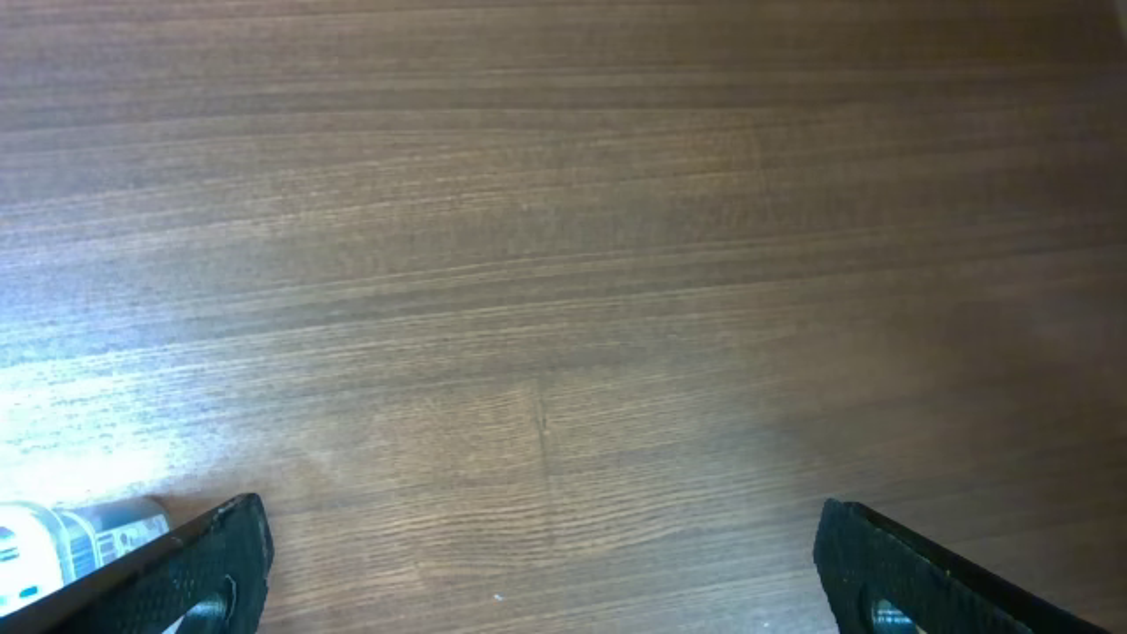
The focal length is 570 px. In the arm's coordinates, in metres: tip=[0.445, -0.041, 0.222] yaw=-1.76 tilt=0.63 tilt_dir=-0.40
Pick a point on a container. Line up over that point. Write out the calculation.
Container: pixel (60, 543)
Spot straight below the gripper: (497, 453)
Offset right in the image ≈ -0.178 m
Offset up in the image ≈ -0.033 m
Image right, in the arm's axes = (cos(yaw), sin(yaw)) = (cos(-1.76), sin(-1.76)) = (-0.188, -0.982)
Image up, in the arm's axes = (-sin(yaw), cos(yaw)) = (0.982, -0.188)
Move = offset right × image right + offset up × image up = -0.178 × (-0.188, -0.982) + (-0.033) × (0.982, -0.188) = (0.001, 0.181) m
Goal = tip + move = (0.445, -0.041) + (0.001, 0.181) = (0.446, 0.140) m
Distance to move = √(0.001² + 0.181²) = 0.181 m
Lined up before moving (within 0.02 m)? 0.181 ≥ 0.02, so no
